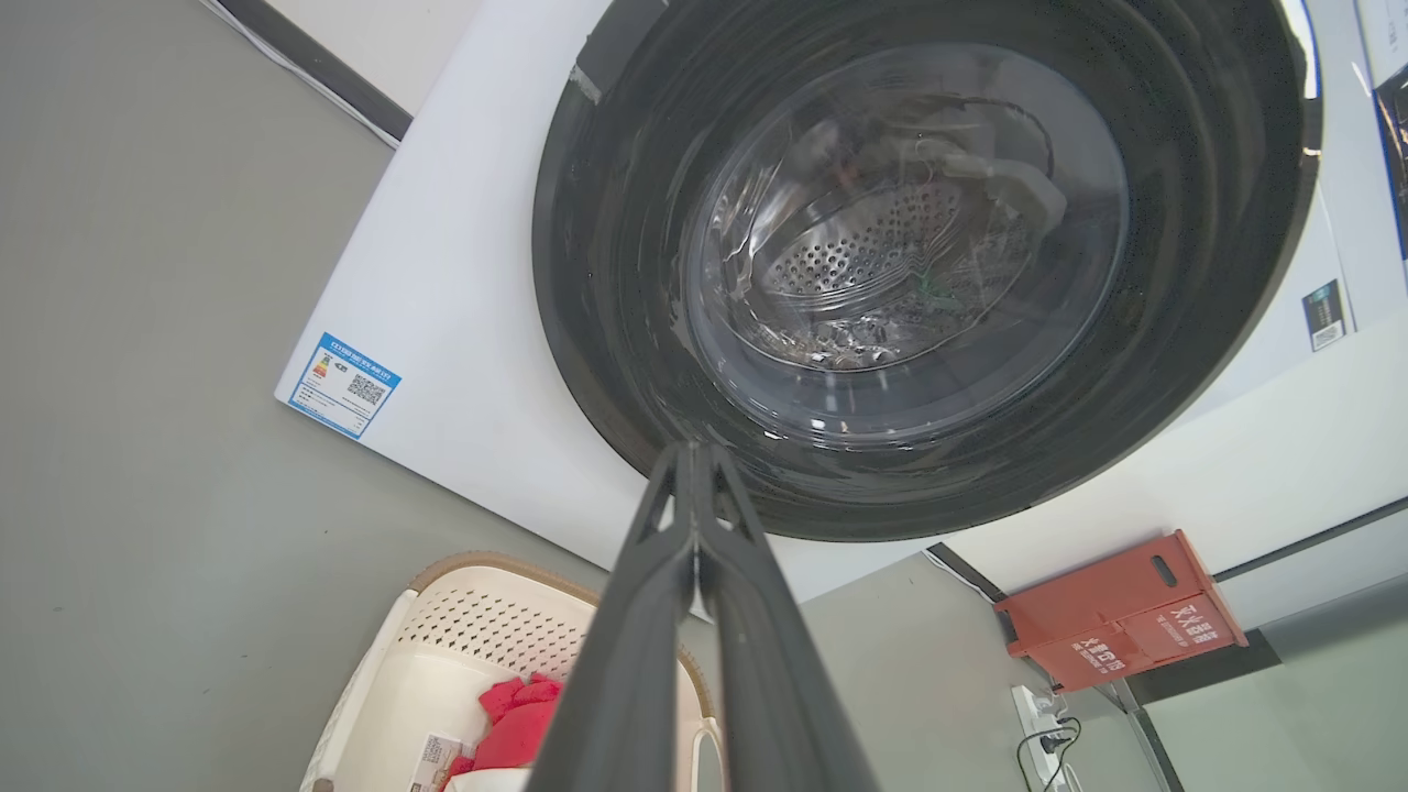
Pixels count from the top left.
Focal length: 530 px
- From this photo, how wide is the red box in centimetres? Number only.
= 39.7
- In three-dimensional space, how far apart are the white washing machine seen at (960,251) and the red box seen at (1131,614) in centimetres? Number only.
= 116.8
